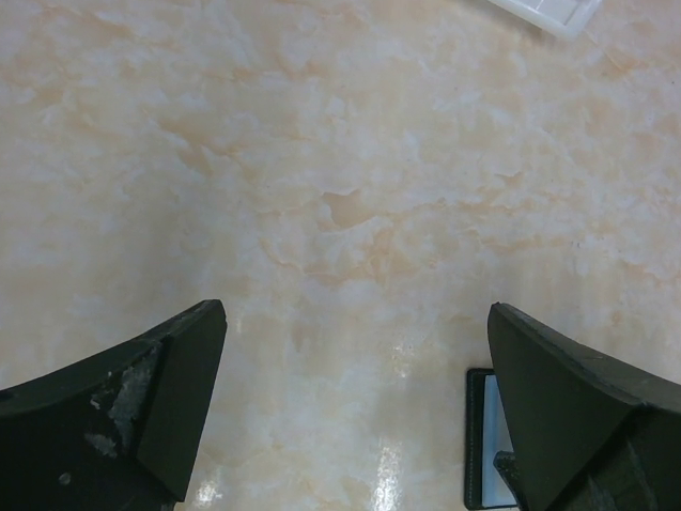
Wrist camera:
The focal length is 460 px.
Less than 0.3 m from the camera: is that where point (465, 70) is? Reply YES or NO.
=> NO
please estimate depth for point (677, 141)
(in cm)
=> around 44.4 cm
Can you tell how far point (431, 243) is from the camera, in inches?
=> around 14.2 in
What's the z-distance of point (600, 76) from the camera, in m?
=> around 0.428 m
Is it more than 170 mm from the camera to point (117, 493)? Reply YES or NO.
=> NO
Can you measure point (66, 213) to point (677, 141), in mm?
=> around 536 mm
